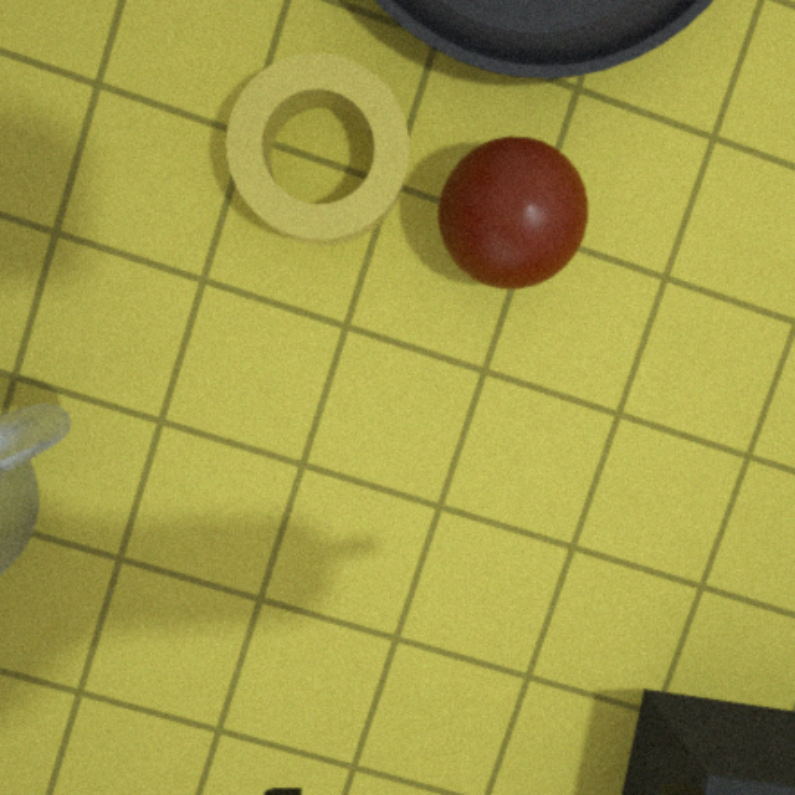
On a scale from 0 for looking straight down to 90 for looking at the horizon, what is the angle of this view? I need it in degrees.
6°
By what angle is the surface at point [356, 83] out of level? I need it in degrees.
0°
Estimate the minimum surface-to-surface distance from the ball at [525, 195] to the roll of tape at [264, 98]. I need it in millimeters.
11 mm
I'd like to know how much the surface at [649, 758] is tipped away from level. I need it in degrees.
90°
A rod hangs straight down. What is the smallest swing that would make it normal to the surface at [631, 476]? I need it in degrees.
0°
